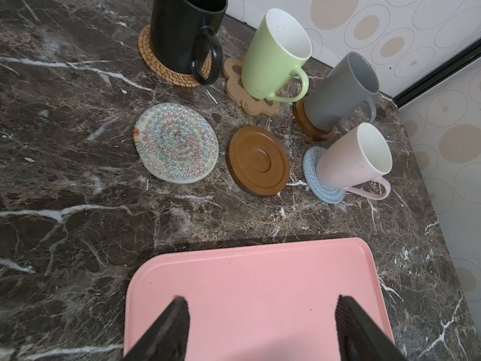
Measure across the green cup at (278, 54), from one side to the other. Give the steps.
Physical size ≈ 9.2 cm
Edge pixels: (247, 51), (308, 58)
Apparent size = √((308 − 247)² + (58 − 51)²) = 61 px
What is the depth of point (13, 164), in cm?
20.9
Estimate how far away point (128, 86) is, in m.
0.290
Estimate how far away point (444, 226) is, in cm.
66.5
